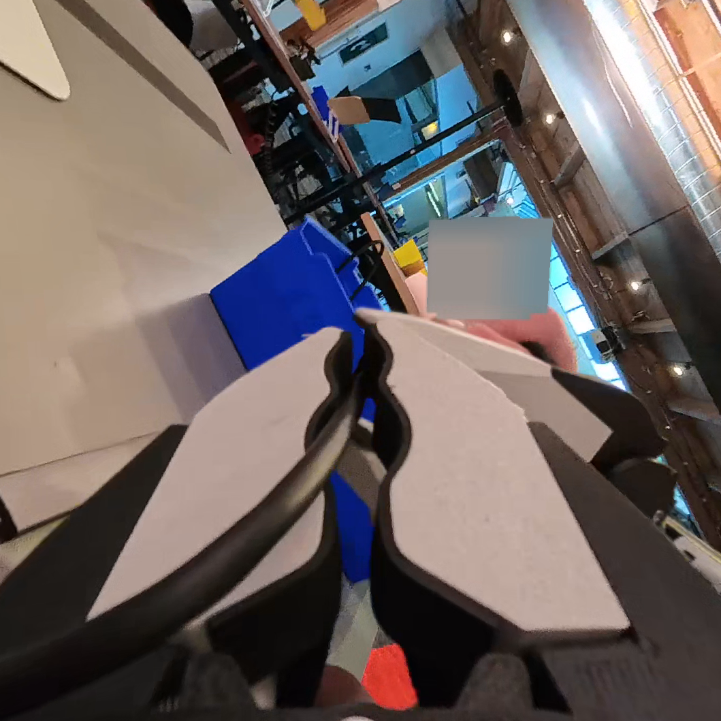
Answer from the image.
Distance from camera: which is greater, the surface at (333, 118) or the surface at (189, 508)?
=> surface at (333, 118)
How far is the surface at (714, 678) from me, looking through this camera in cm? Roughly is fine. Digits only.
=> 6
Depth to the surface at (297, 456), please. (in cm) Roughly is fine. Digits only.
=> 9
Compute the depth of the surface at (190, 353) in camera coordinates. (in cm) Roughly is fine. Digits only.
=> 37
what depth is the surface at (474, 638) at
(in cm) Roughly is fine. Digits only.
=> 6
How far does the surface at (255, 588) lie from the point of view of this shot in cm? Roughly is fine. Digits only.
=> 7
